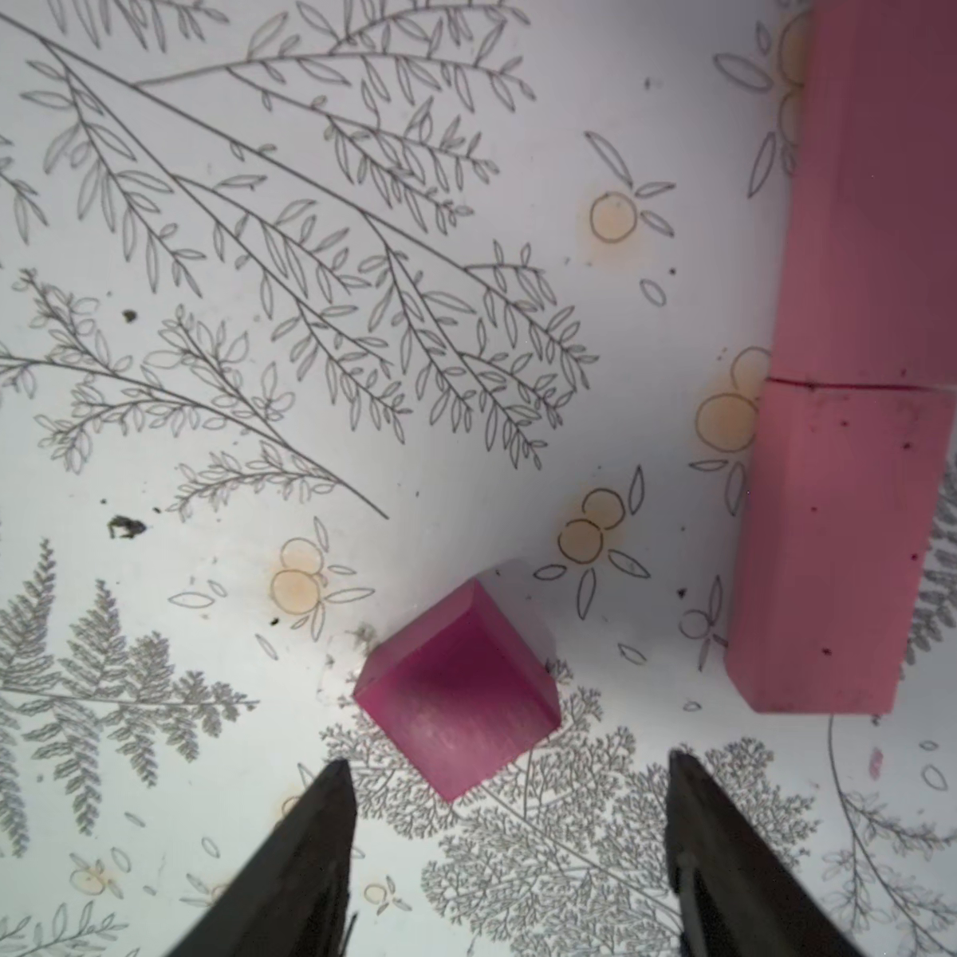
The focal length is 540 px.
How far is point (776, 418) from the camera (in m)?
0.102
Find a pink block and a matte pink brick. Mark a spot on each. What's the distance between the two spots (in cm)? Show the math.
Pink block: pixel (846, 466), depth ≈ 9.7 cm
Matte pink brick: pixel (915, 94), depth ≈ 8.4 cm
Difference in the image plane ≈ 5.4 cm
Depth difference = 9.7 - 8.4 = 1.3 cm
Straight-line distance = √(difference in the image plane² + depth difference²) = √(5.4² + 1.3²) = 5.6 cm
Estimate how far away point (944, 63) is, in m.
0.083
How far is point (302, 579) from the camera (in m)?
0.115
